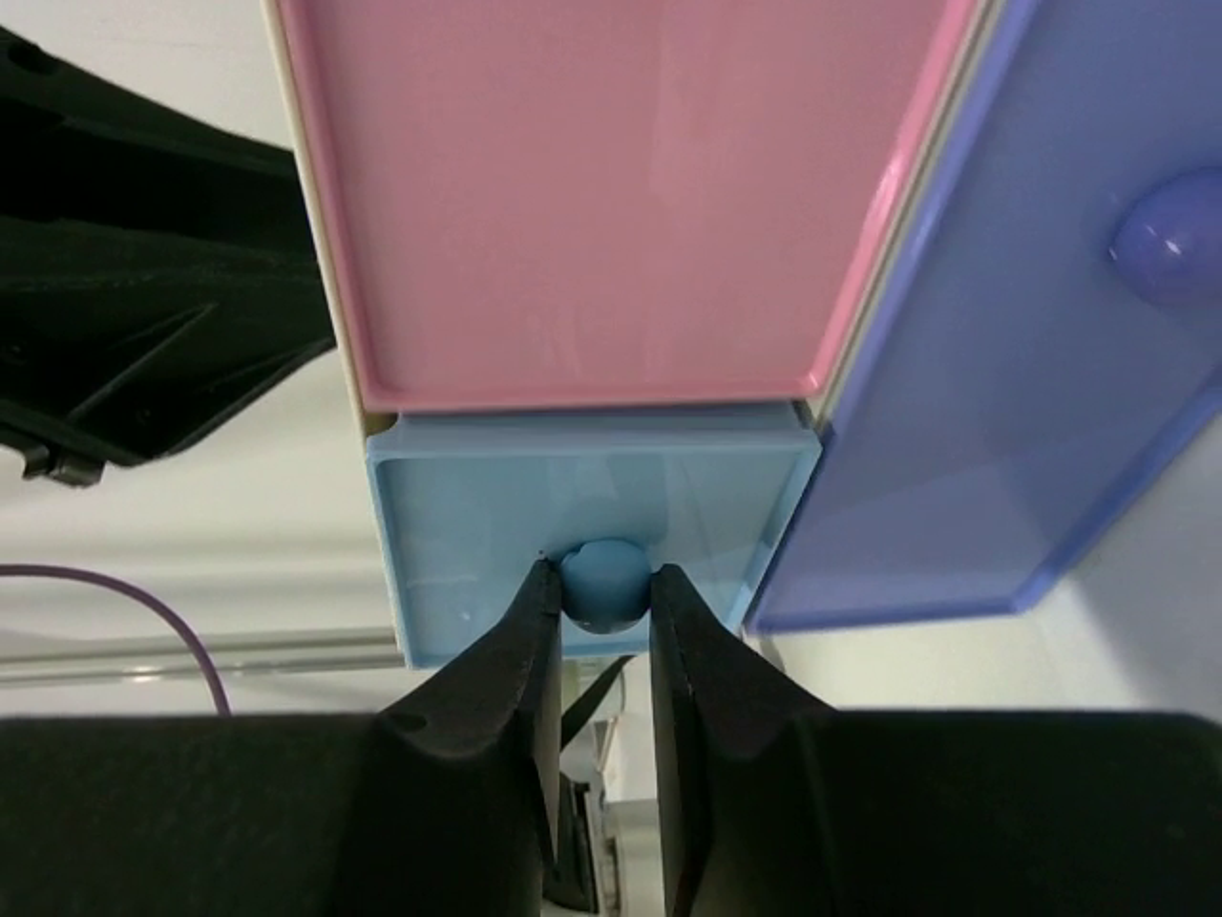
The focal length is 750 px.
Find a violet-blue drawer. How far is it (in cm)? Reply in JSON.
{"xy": [991, 383], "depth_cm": 12.9}
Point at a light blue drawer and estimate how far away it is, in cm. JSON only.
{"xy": [461, 554], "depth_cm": 13.9}
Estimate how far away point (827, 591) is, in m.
0.17
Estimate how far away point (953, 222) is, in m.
0.10
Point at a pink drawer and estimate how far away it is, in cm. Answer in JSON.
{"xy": [611, 193], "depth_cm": 9.4}
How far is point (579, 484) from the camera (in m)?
0.13
